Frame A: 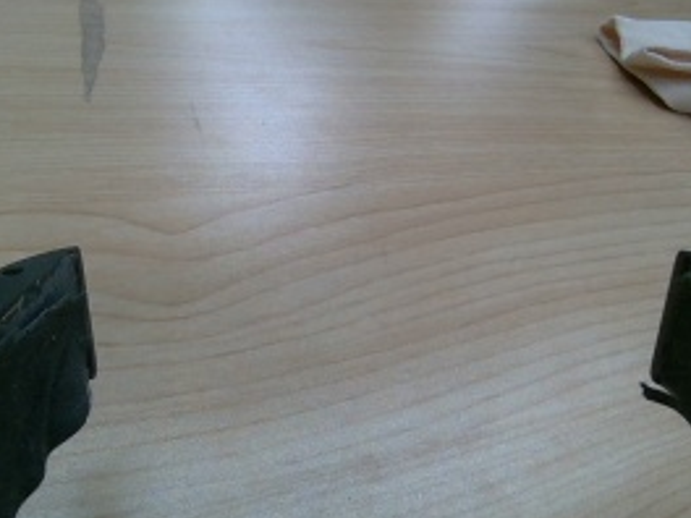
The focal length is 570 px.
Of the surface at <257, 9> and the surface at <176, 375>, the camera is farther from the surface at <257, 9>.
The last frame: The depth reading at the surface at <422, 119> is 22 centimeters.
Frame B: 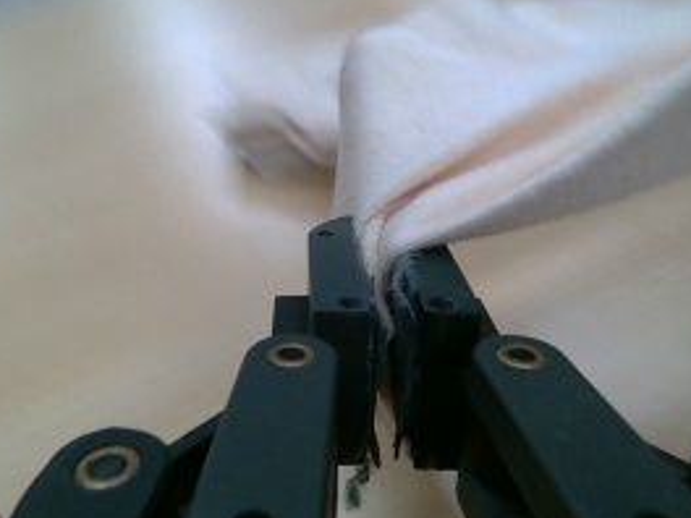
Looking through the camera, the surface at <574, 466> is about 6 centimeters away.
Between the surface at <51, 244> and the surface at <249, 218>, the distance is 9 centimeters.
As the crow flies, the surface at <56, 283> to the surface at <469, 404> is 21 centimeters.
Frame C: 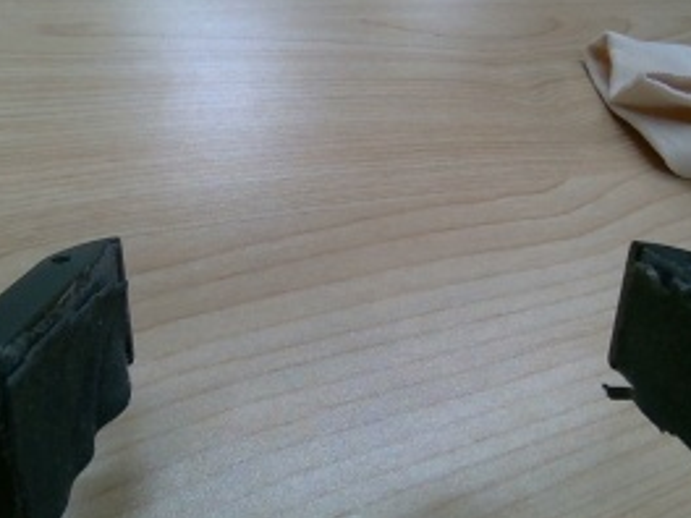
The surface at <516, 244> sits 16 centimeters from the camera.
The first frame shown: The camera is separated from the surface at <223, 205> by 17 centimeters.
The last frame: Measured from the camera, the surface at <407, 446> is 12 centimeters away.
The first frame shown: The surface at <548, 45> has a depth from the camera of 29 centimeters.
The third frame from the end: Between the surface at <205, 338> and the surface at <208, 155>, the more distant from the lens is the surface at <208, 155>.
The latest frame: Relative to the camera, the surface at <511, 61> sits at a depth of 23 centimeters.
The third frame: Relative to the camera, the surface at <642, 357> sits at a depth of 9 centimeters.
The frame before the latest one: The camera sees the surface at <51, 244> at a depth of 25 centimeters.
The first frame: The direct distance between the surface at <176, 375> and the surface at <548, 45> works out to 26 centimeters.
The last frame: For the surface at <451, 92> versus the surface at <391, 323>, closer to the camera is the surface at <391, 323>.
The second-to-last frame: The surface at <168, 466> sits 6 centimeters from the camera.
